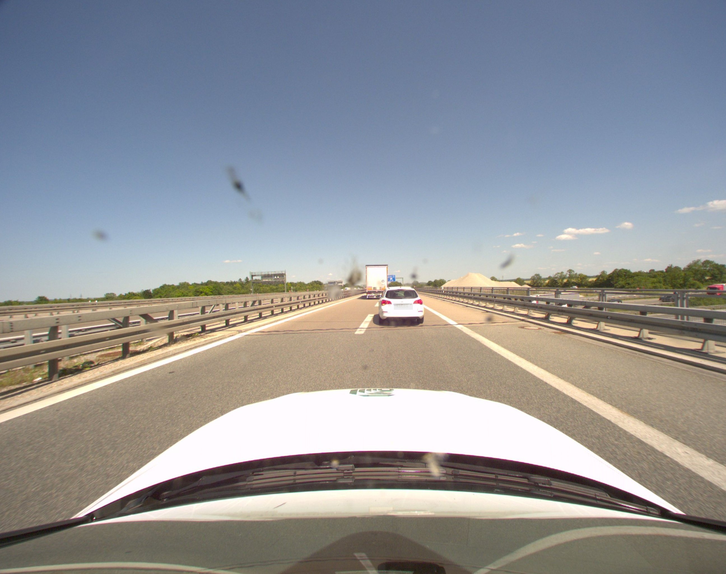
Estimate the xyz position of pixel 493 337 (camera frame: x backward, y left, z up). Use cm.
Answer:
(-776, -357, -146)

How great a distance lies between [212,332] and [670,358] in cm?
1154

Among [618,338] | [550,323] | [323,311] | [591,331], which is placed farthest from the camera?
[323,311]

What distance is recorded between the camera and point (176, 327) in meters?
7.15

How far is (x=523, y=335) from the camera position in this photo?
7.98 metres

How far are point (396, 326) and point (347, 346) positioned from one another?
12.1 ft

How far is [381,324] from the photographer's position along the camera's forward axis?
33.4ft

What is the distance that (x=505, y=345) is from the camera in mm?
6644

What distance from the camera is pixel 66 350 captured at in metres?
4.74

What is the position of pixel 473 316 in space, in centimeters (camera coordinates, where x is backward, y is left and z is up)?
(-1265, -490, -145)

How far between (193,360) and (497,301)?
14245mm

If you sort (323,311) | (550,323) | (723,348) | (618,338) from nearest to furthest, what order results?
1. (723,348)
2. (618,338)
3. (550,323)
4. (323,311)

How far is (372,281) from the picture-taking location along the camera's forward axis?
31634 mm

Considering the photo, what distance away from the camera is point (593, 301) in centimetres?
818

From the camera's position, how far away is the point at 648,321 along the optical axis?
6.25 meters

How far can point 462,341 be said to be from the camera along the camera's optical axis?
715 cm

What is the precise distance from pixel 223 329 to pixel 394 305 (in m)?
6.07

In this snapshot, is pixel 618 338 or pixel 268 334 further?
pixel 268 334

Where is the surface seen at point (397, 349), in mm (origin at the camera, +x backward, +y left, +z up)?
(-6302, -688, -1474)

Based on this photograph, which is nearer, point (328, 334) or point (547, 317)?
point (328, 334)

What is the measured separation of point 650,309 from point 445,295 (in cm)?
2429

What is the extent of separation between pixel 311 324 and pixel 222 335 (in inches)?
130

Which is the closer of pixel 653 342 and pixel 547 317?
pixel 653 342
